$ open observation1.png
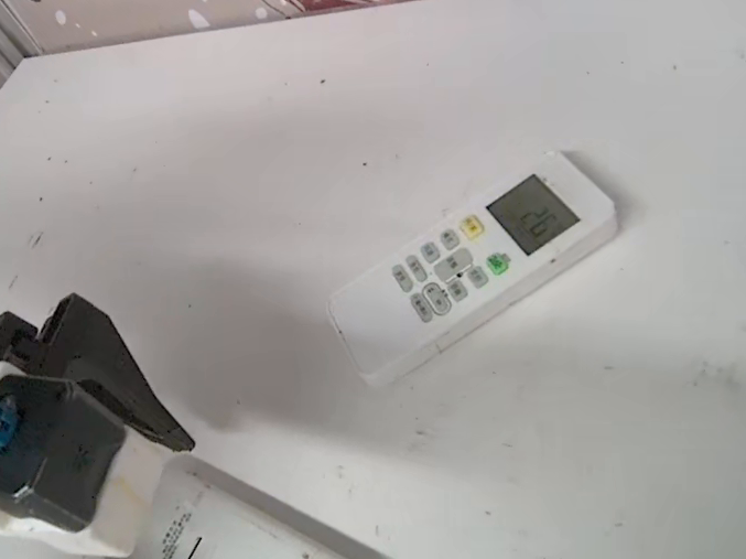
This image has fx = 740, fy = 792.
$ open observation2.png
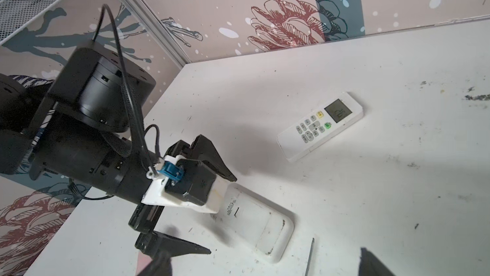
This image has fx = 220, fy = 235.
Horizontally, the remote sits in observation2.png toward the right.
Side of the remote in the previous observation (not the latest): right.
